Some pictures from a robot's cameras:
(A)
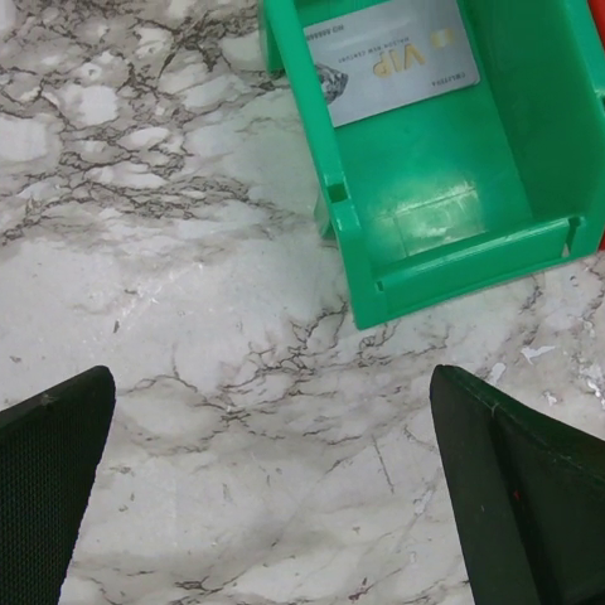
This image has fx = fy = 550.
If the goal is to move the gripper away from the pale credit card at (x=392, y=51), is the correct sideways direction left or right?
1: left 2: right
1

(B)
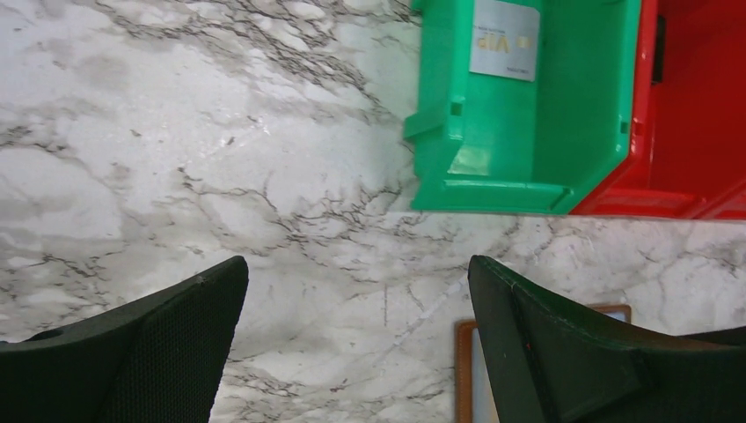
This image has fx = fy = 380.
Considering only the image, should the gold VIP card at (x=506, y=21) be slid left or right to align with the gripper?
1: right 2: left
2

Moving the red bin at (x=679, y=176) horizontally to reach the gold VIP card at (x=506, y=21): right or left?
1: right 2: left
2

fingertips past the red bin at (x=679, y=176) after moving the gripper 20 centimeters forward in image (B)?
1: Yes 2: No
1

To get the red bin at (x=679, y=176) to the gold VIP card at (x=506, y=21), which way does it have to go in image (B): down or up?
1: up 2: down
1

